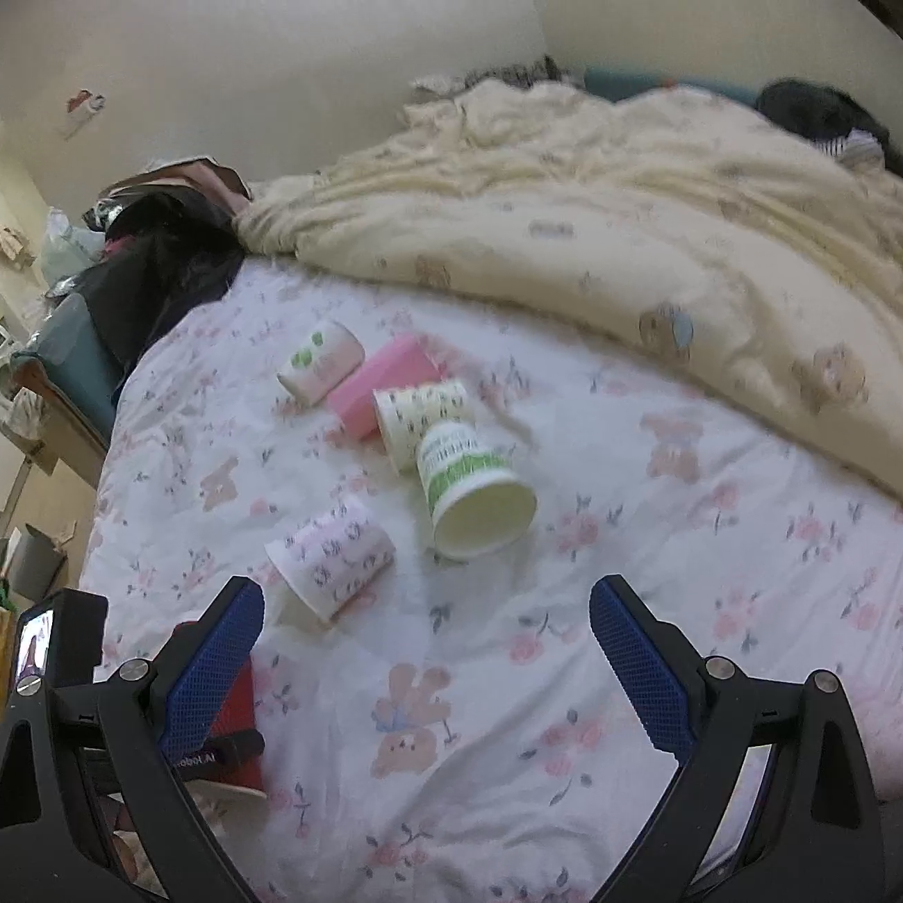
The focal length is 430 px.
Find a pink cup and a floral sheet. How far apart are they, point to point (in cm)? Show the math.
Pink cup: pixel (402, 365), depth: about 36.5 cm
Floral sheet: pixel (518, 776), depth: about 18.9 cm
Gap in the image plane: about 27.0 cm
Depth gap = 36.5 - 18.9 = 17.6 cm
Distance = sqrt(gap in the image plane^2 + depth gap^2) = sqrt(27.0^2 + 17.6^2) = 32.2 cm
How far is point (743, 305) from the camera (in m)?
0.266
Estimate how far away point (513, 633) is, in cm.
25.0
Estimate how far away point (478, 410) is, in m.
0.361
